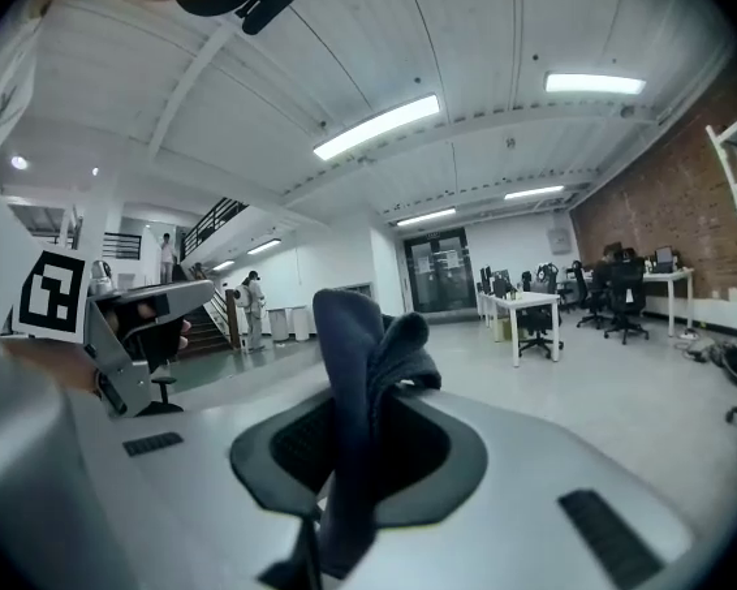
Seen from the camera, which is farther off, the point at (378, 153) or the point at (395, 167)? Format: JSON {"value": "point at (395, 167)"}
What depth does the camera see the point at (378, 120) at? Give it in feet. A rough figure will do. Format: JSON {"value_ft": 4}
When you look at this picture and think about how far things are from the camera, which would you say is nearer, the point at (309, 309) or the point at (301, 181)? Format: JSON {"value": "point at (301, 181)"}
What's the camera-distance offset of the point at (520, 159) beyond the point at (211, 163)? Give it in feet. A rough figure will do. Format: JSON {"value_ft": 2}
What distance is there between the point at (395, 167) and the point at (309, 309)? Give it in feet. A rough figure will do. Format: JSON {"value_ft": 11}
